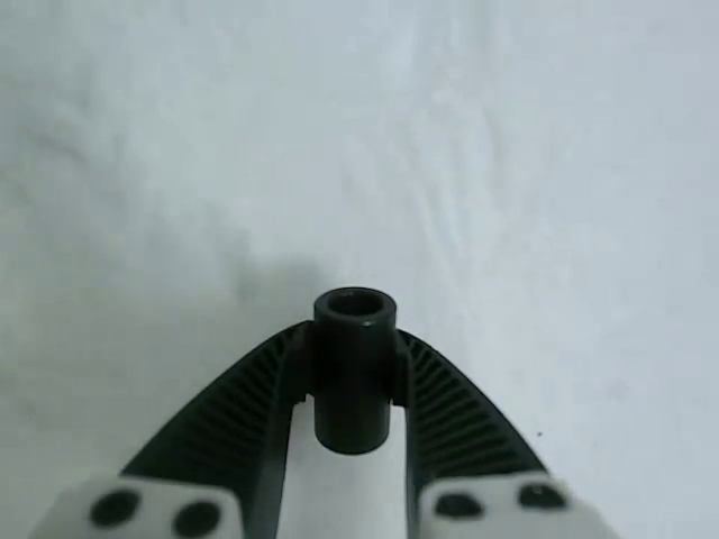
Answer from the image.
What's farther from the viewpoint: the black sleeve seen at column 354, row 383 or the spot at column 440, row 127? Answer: The spot at column 440, row 127.
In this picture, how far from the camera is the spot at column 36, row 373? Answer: 13.4 cm.
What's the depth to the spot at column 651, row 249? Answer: 14.7 cm.
